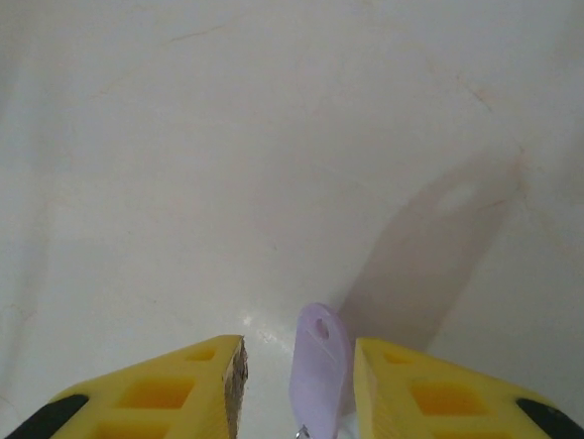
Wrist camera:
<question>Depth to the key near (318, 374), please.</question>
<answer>4.6 inches.</answer>
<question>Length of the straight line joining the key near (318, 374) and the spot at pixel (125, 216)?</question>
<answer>4.0 inches.</answer>
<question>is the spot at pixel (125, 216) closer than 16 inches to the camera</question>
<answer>Yes.</answer>
